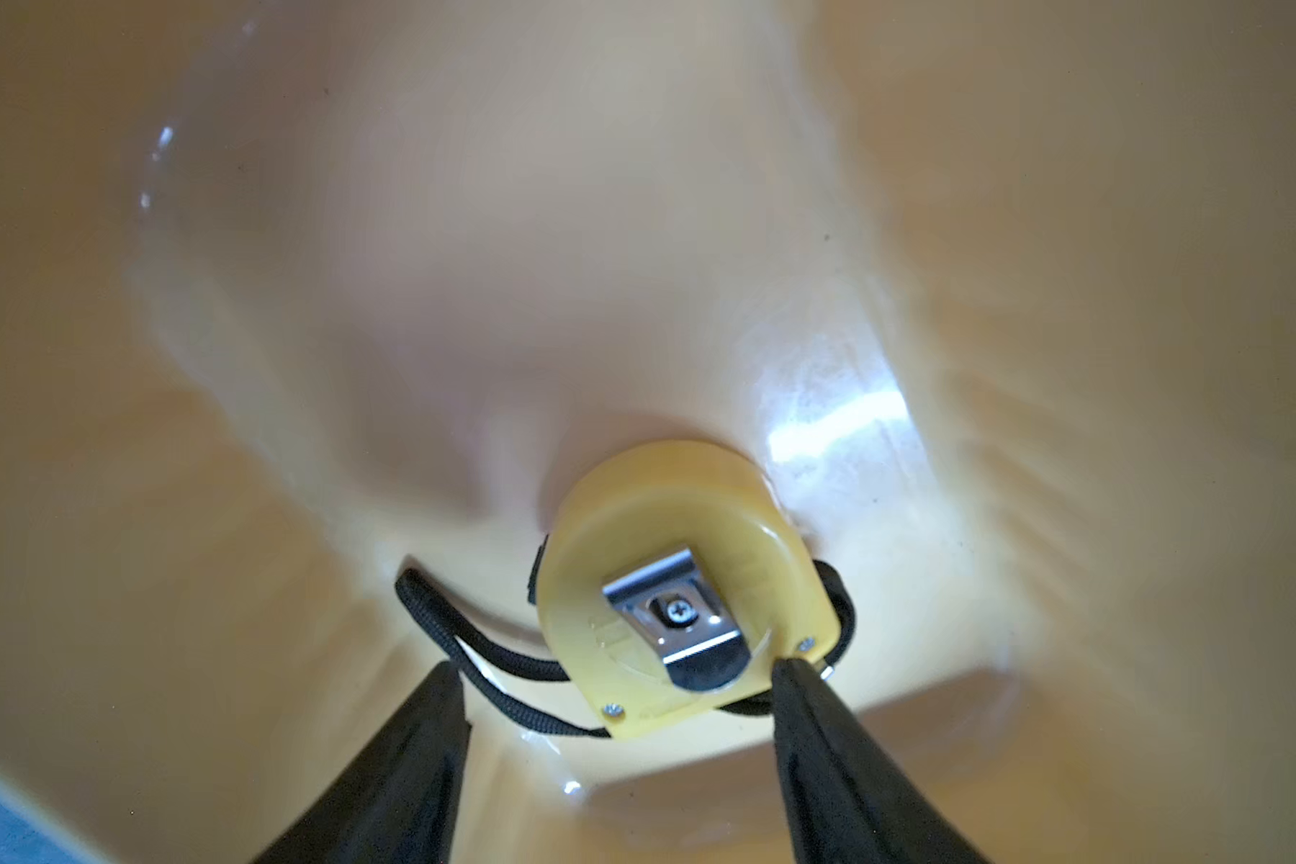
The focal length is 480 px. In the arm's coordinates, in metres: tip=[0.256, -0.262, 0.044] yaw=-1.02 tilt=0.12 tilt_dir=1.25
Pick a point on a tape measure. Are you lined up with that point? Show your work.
Tape measure: at (678, 585)
Where the gripper would land: (614, 658)
Error right in the image ≈ 0.013 m
Error up in the image ≈ 0.020 m
Image right, in the arm's axes = (cos(yaw), sin(yaw)) = (cos(-1.02), sin(-1.02)) = (0.523, -0.852)
Image up, in the arm's axes = (-sin(yaw), cos(yaw)) = (0.852, 0.523)
Move = error right · image right + error up · image up = 0.013 · (0.523, -0.852) + 0.020 · (0.852, 0.523) = (0.024, -0.001) m
Target = tip + move = (0.256, -0.262) + (0.024, -0.001) = (0.280, -0.263) m
Length of the move = √(0.024² + (-0.001)²) = 0.024 m
Lined up (within 0.02 m)? 0.024 ≥ 0.02, so no
